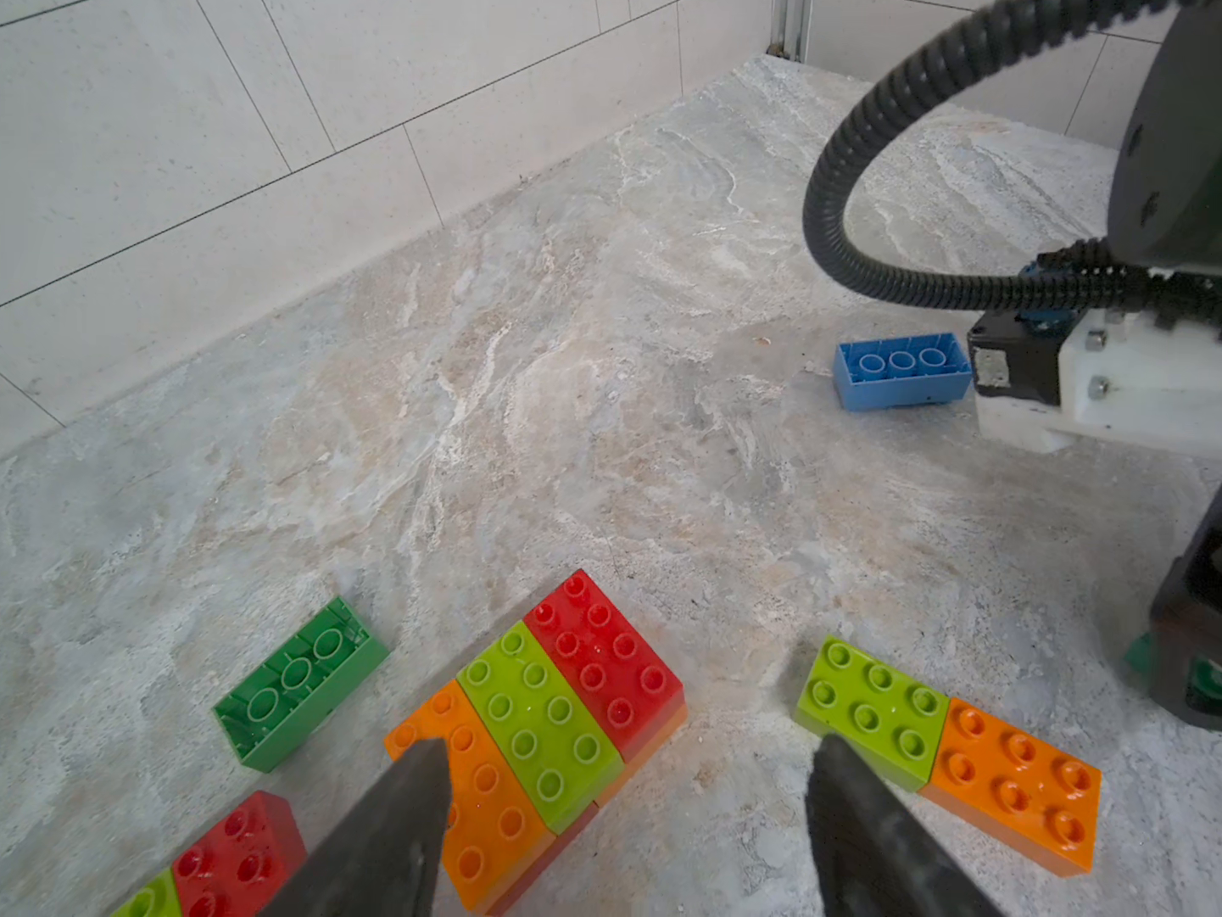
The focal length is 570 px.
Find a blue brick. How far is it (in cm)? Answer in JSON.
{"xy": [937, 384], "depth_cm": 30.2}
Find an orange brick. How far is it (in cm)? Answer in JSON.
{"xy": [1022, 791], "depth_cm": 18.9}
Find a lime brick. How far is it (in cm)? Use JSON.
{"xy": [864, 702], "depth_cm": 21.2}
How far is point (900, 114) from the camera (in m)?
0.11
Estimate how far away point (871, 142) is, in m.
0.12
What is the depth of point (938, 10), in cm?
55.3
